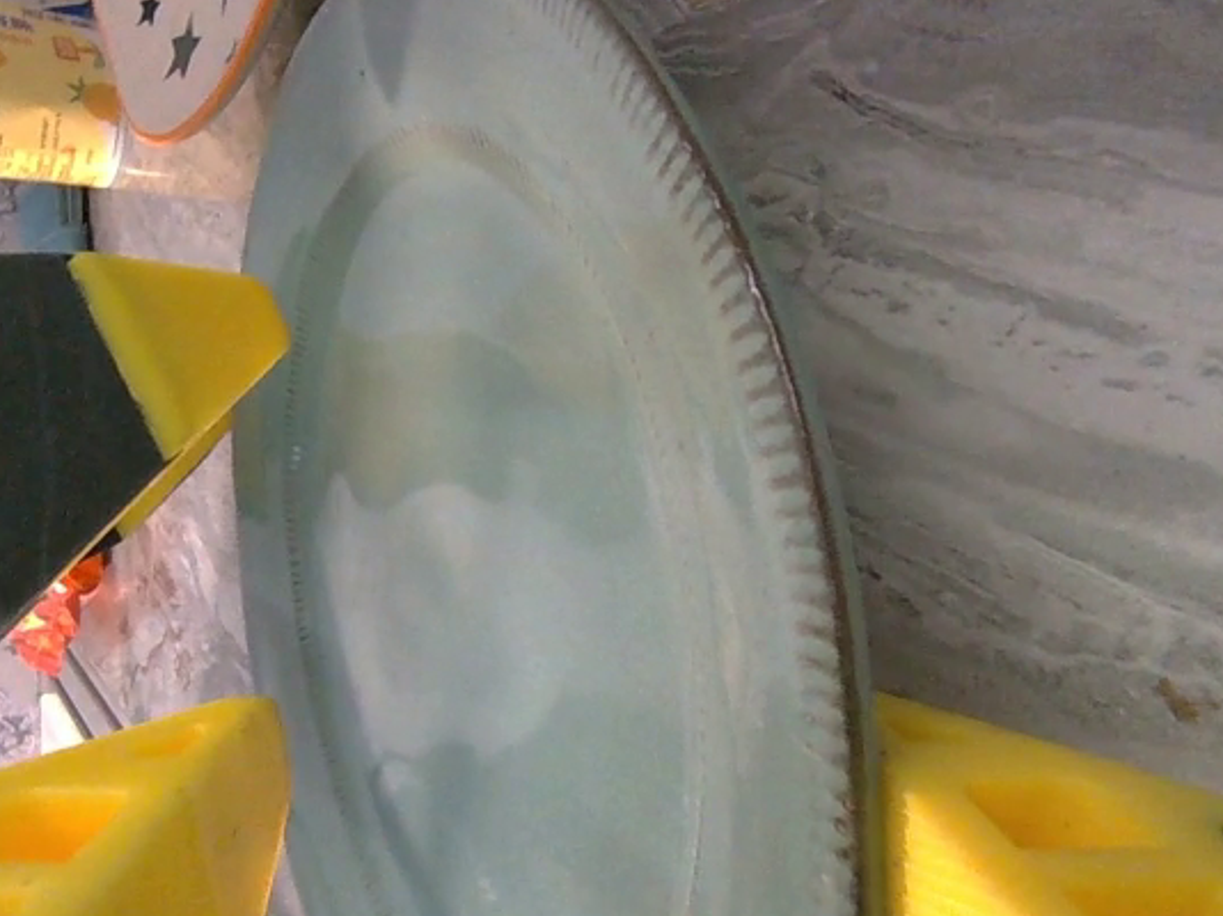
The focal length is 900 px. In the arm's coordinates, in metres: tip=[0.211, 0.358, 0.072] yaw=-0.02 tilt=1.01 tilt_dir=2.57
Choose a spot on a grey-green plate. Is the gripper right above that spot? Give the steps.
Grey-green plate: pixel (557, 646)
Spot straight below the gripper: (847, 648)
Error right in the picture ≈ -0.055 m
Error up in the picture ≈ -0.009 m
Picture right, in the arm's axes = (cos(yaw), sin(yaw)) = (cos(-0.02), sin(-0.02)) = (1.000, -0.020)
Picture up, in the arm's axes = (-sin(yaw), cos(yaw)) = (0.020, 1.000)
Move = error right × picture right + error up × picture up = -0.055 × (1.000, -0.020) + (-0.009) × (0.020, 1.000) = (-0.055, -0.008) m
Target = tip + move = (0.211, 0.358) + (-0.055, -0.008) = (0.156, 0.350) m
Distance to move = √((-0.055)² + (-0.008)²) = 0.056 m
Lined up (within 0.02 m)? 0.056 ≥ 0.02, so no
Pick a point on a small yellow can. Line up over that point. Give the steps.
Small yellow can: pixel (28, 88)
Spot straight below the gripper: (847, 648)
Error right in the picture ≈ -0.338 m
Error up in the picture ≈ 0.173 m
Picture right, in the arm's axes = (cos(yaw), sin(yaw)) = (cos(-0.02), sin(-0.02)) = (1.000, -0.020)
Picture up, in the arm's axes = (-sin(yaw), cos(yaw)) = (0.020, 1.000)
Move = error right × picture right + error up × picture up = -0.338 × (1.000, -0.020) + 0.173 × (0.020, 1.000) = (-0.335, 0.180) m
Target = tip + move = (0.211, 0.358) + (-0.335, 0.180) = (-0.124, 0.538) m
Distance to move = √((-0.335)² + 0.180²) = 0.380 m
Lined up already (within 0.02 m)? 0.380 ≥ 0.02, so no
